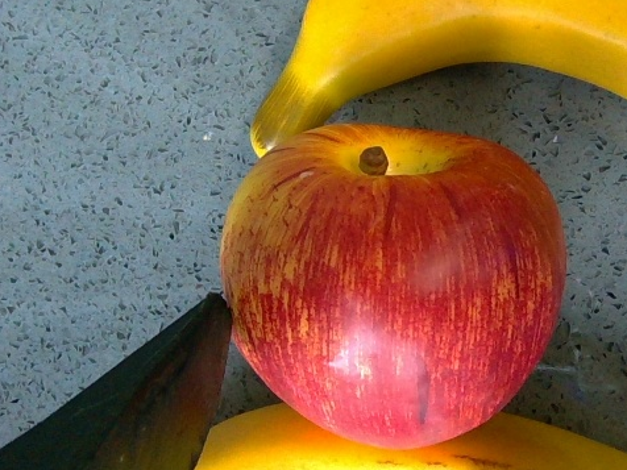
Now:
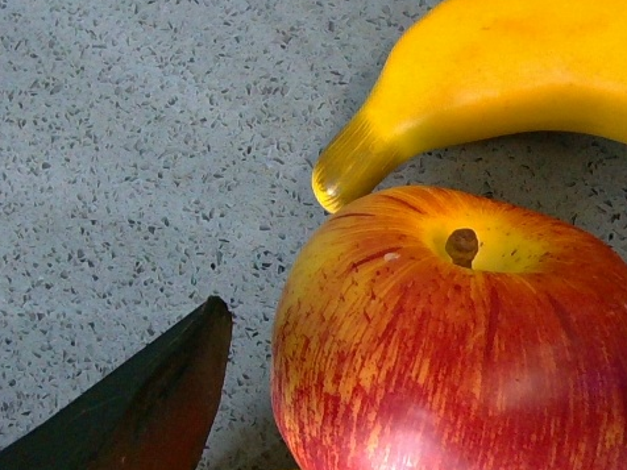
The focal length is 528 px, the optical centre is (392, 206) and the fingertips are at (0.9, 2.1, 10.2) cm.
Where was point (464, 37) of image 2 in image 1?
out of view
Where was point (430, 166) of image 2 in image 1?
[362, 112]
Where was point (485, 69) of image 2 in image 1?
[394, 11]
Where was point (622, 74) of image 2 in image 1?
[517, 0]
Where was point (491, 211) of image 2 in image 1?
[406, 136]
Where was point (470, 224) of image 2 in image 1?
[383, 146]
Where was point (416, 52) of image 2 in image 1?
[329, 3]
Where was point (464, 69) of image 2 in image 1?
[374, 14]
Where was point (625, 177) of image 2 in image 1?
[540, 97]
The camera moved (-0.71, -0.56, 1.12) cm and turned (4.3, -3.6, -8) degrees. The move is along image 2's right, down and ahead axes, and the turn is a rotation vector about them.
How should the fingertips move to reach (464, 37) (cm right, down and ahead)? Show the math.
Match in image 1: out of view, so can't triangulate
Estimated depth: about 12.8 cm
Right of the camera = (x - centre x) * depth / focal length = (464 - 392) * 12.8 / 528 = 1.7 cm
Down from the camera = (y - centre y) * depth / focal length = (37 - 206) * 12.8 / 528 = -4.1 cm
Offset = (right, down, depth) - fingertips = (1.7, -4.1, 12.8) - (0.9, 2.1, 10.2) = (0.8, -6.2, 2.6) cm
Is that point where the fingertips would close? no
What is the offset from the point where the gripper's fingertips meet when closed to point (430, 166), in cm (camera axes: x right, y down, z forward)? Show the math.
Match in image 1: (362, 112)
Lens distortion: small
With the camera's turn undone = (362, 112) rotated by (-4.3, 3.6, 8) degrees = (406, 151)
Disparity in x = 406 - 430 = -24 px
Pixels from centre = 406 - 392 = 14 px
Depth = (focal length * move right - pixels from centre * move ahead) / disparity = (528 * (-0.71) - 14 * 1.12) / (-24) = (-374.88 - 15.68) / (-24) = -390.56 / (-24) = 16.3 cm
Right of the camera = (x - centre x) * depth / focal length = (430 - 392) * 16.3 / 528 = 1.2 cm
Down from the camera = (y - centre y) * depth / focal length = (166 - 206) * 16.3 / 528 = -1.2 cm
Offset = (right, down, depth) - fingertips = (1.2, -1.2, 16.3) - (0.9, 2.1, 10.2) = (0.3, -3.3, 6.1) cm
Is that point where the fingertips would close? no
